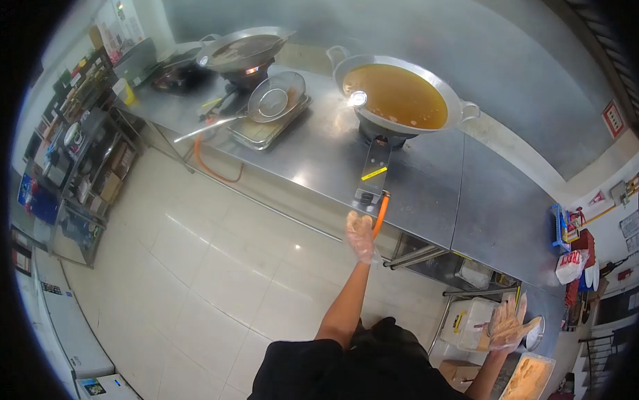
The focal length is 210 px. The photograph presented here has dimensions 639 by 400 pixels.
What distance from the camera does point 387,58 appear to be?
79.6cm

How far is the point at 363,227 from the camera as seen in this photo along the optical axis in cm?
64.7

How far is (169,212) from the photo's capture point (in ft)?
6.595

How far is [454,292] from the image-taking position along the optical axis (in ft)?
4.302

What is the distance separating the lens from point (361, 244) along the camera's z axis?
594mm

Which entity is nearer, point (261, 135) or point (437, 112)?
point (437, 112)

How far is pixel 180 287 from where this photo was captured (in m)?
1.384

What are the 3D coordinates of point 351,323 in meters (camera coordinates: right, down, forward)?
(0.072, 0.290, 0.431)

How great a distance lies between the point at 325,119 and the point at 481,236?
913 mm

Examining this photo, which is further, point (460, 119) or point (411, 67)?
point (411, 67)

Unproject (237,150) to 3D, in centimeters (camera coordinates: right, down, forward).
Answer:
(-39.1, -23.2, 93.8)

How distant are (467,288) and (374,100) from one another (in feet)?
4.890

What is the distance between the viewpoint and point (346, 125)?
3.081ft

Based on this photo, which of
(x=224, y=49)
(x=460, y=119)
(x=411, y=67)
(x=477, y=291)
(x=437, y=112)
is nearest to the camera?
(x=460, y=119)

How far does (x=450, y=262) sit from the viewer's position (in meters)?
1.326

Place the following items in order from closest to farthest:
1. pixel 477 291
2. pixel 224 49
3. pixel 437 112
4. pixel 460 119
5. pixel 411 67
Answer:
pixel 460 119 < pixel 437 112 < pixel 411 67 < pixel 224 49 < pixel 477 291

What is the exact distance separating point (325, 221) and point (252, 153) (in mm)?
705

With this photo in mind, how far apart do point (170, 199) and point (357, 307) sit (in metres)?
2.394

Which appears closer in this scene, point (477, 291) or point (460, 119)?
point (460, 119)

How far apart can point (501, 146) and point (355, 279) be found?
53.91 inches

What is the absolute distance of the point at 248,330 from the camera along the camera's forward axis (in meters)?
1.301

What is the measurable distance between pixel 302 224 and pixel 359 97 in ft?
3.439

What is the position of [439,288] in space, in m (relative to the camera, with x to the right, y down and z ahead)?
(0.944, 0.705, 1.378)
